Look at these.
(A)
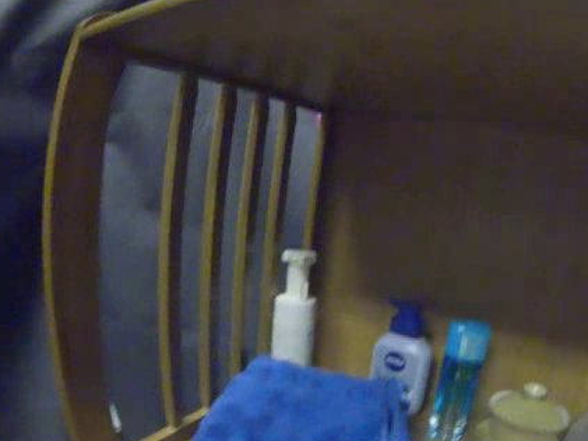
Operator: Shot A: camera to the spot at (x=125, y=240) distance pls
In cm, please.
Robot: 66 cm
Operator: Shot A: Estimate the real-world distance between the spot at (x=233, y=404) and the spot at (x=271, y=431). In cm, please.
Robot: 5 cm
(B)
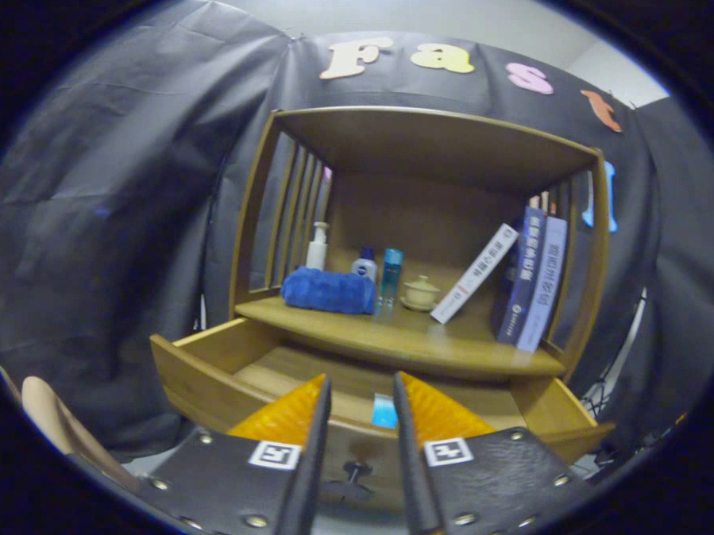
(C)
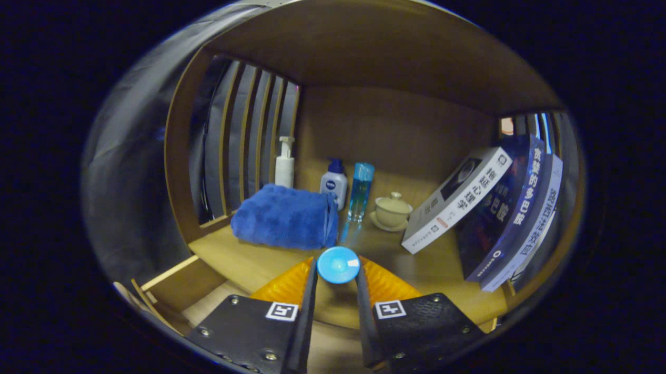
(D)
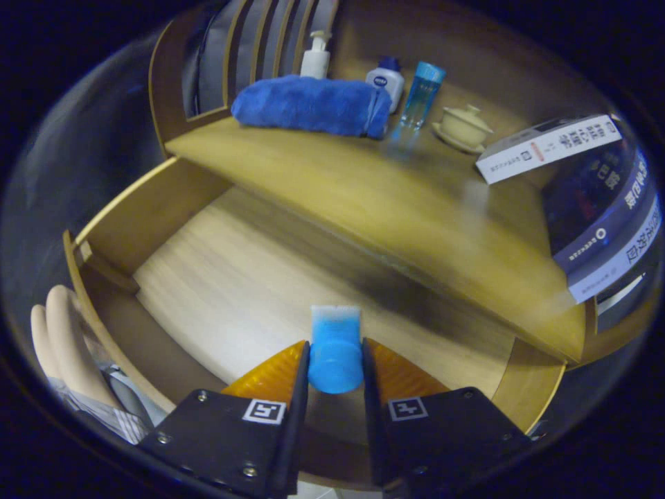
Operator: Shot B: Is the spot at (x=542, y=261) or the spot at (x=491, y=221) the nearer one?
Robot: the spot at (x=542, y=261)
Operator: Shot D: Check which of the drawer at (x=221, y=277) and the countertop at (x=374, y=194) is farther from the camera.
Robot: the drawer
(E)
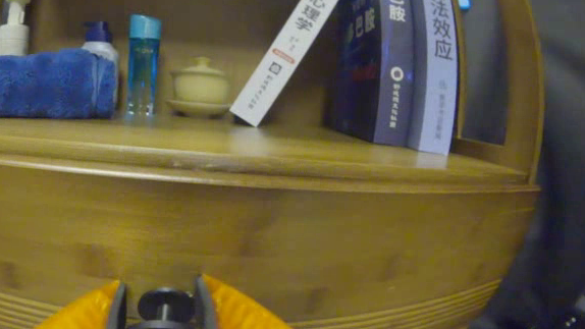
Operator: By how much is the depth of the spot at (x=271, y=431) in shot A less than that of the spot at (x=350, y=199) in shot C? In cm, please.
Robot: 5 cm
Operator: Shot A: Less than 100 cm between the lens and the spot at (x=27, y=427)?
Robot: yes
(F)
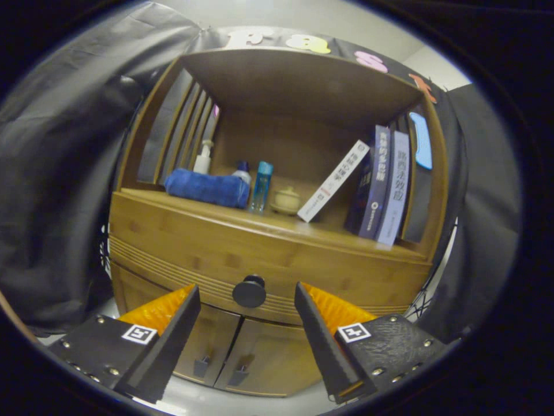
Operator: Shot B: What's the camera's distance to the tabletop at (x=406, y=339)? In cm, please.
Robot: 37 cm
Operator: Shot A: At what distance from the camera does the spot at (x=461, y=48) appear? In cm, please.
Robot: 24 cm
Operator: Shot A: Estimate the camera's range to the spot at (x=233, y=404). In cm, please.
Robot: 34 cm
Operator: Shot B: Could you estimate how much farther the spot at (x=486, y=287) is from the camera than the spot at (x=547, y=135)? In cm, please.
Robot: 33 cm
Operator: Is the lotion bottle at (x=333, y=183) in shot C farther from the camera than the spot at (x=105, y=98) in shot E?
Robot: yes
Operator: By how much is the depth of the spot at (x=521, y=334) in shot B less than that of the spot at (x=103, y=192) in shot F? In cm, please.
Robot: 12 cm
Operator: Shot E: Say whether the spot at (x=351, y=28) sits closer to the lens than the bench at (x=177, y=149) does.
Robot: no
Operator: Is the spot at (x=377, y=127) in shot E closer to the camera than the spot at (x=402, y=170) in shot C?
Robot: yes
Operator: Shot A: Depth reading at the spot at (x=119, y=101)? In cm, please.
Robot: 67 cm
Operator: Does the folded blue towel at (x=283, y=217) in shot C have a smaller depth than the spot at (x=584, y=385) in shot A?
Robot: yes
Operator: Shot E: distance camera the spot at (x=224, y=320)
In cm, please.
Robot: 11 cm
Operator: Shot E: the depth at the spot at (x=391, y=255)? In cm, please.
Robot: 19 cm
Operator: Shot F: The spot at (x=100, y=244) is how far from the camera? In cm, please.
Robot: 49 cm
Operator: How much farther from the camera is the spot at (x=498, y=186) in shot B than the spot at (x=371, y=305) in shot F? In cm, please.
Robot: 29 cm
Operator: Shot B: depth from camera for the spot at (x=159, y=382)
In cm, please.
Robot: 54 cm
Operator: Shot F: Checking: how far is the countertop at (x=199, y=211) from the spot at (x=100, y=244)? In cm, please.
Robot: 65 cm
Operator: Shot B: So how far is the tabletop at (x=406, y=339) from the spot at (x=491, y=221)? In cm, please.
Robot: 44 cm
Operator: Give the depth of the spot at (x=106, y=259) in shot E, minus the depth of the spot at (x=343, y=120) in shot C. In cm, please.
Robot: -26 cm
